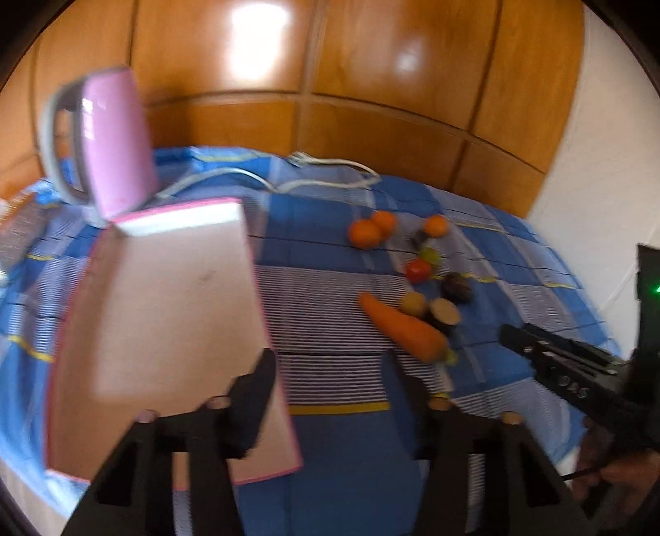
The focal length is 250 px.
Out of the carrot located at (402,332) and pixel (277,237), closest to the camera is the carrot located at (402,332).
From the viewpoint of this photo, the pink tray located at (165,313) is 19cm away.
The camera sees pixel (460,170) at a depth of 53cm.
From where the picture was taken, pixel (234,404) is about 8cm away.
